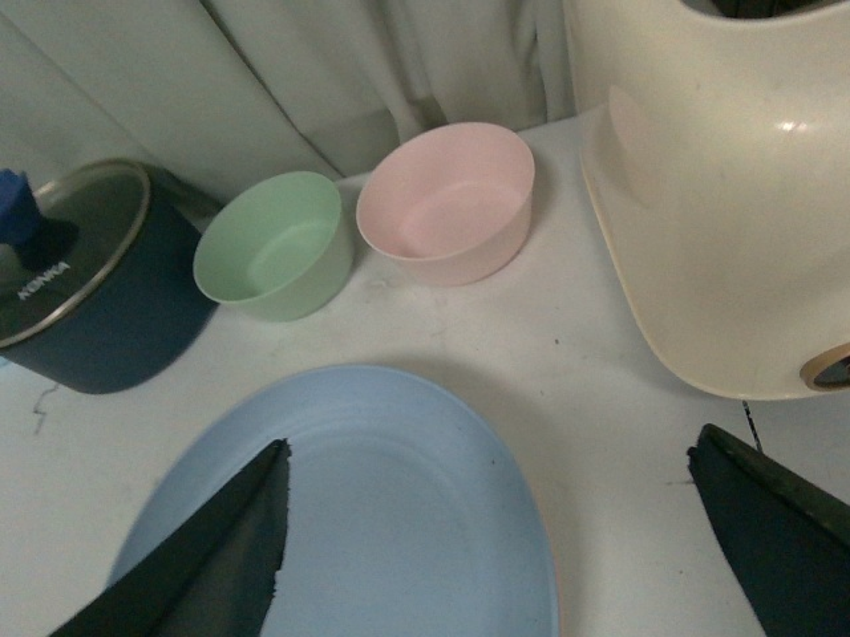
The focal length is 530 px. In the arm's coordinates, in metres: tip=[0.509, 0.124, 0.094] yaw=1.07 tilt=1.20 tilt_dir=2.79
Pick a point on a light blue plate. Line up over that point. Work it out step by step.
Light blue plate: pixel (417, 538)
Going straight down, the gripper lands at: (575, 598)
Gap right in the picture ≈ -0.071 m
Gap up in the picture ≈ 0.030 m
Picture right, in the arm's axes = (cos(yaw), sin(yaw)) = (cos(1.07), sin(1.07)) = (0.480, 0.877)
Picture up, in the arm's axes = (-sin(yaw), cos(yaw)) = (-0.877, 0.480)
Move = gap right × picture right + gap up × picture up = -0.071 × (0.480, 0.877) + 0.030 × (-0.877, 0.480) = (-0.060, -0.048) m
Target = tip + move = (0.509, 0.124) + (-0.060, -0.048) = (0.449, 0.076) m
Length of the move = √((-0.060)² + (-0.048)²) = 0.077 m
Lined up before moving (within 0.02 m)? 0.077 ≥ 0.02, so no
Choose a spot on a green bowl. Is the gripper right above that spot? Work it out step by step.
Green bowl: pixel (275, 252)
Going straight down, the gripper lands at: (575, 598)
Gap right in the picture ≈ -0.189 m
Gap up in the picture ≈ 0.251 m
Picture right, in the arm's axes = (cos(yaw), sin(yaw)) = (cos(1.07), sin(1.07)) = (0.480, 0.877)
Picture up, in the arm's axes = (-sin(yaw), cos(yaw)) = (-0.877, 0.480)
Move = gap right × picture right + gap up × picture up = -0.189 × (0.480, 0.877) + 0.251 × (-0.877, 0.480) = (-0.311, -0.045) m
Target = tip + move = (0.509, 0.124) + (-0.311, -0.045) = (0.198, 0.079) m
Length of the move = √((-0.311)² + (-0.045)²) = 0.314 m
Lined up (within 0.02 m)? 0.314 ≥ 0.02, so no
